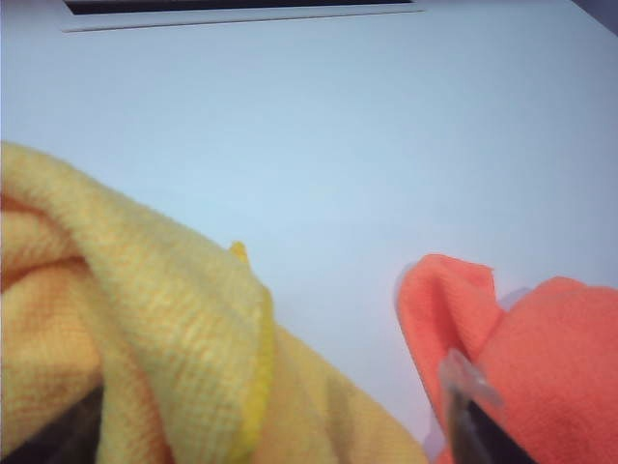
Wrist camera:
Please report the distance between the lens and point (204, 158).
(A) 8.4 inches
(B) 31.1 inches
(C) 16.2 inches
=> A
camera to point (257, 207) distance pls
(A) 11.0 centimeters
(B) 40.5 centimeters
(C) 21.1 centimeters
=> C
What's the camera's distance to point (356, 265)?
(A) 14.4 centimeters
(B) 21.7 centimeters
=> B
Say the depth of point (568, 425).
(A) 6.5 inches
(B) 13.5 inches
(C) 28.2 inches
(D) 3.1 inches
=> A
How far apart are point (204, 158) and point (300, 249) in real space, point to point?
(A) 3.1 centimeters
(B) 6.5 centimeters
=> B
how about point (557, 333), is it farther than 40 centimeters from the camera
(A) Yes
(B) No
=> B
